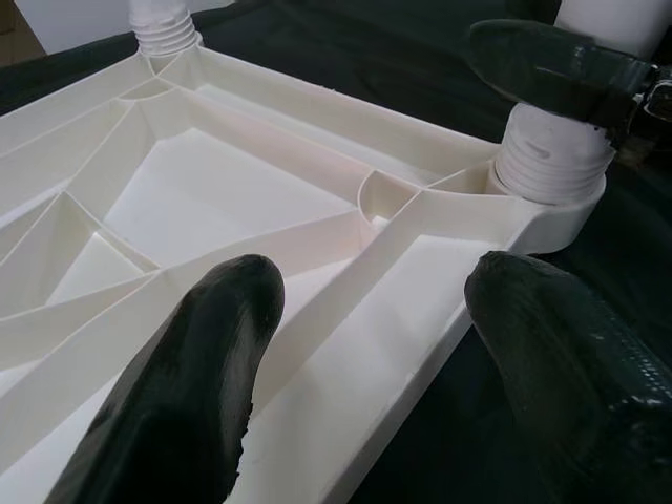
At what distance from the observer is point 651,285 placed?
19.6 centimetres

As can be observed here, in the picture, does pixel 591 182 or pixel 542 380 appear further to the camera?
pixel 591 182

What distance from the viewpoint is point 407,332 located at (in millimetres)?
175

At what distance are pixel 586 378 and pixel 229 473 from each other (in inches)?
2.17

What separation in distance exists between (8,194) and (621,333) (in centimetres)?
32.3

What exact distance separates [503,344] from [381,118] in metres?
0.202

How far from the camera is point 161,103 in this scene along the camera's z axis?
0.968ft

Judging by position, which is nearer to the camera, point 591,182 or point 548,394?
point 548,394

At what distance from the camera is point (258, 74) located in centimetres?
31.9

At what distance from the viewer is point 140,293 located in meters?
0.176

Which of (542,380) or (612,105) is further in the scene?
(612,105)

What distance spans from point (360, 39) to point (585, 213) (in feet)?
0.948

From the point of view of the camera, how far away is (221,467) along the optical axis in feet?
0.206

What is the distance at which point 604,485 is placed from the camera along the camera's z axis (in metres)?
0.059

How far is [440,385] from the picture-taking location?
6.83 inches

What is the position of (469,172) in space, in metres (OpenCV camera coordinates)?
(0.066, -0.040, 0.218)

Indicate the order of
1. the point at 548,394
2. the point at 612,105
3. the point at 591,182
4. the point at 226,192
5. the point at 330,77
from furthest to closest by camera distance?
the point at 330,77, the point at 226,192, the point at 591,182, the point at 612,105, the point at 548,394

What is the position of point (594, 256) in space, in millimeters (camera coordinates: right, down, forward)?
(124, 3, 209)

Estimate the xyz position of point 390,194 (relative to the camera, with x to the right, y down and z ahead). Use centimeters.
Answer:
(2.5, -2.8, 21.6)

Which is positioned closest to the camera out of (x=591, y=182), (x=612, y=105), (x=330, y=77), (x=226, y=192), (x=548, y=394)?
(x=548, y=394)

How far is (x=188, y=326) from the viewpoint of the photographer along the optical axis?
0.217 feet

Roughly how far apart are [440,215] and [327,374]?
91mm

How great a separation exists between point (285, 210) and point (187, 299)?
171mm
